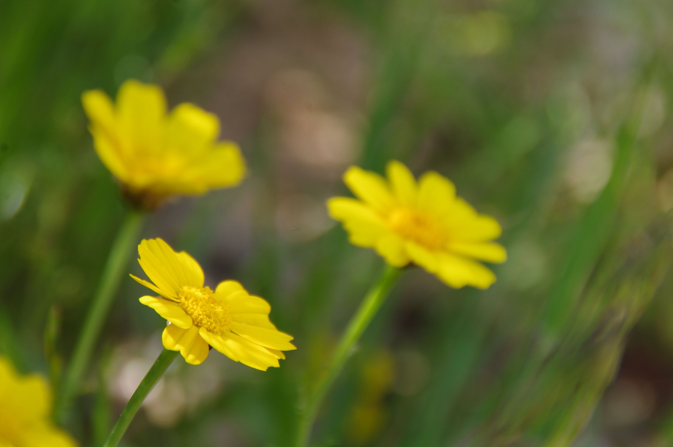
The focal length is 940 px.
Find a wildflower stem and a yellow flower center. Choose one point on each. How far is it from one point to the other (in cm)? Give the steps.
Wildflower stem: pixel (98, 310), depth ~ 19.3 cm
Yellow flower center: pixel (418, 227), depth ~ 19.4 cm
Difference in the image plane ~ 6.8 cm
Depth difference = 19.4 - 19.3 = 0.1 cm
Straight-line distance = sqrt(difference in the image plane**2 + depth difference**2) = sqrt(6.8**2 + 0.1**2) = 6.8 cm
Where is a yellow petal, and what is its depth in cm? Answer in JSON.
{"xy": [141, 115], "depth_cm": 21.2}
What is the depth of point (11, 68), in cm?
24.2
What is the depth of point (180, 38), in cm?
26.9
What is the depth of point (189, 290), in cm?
14.8
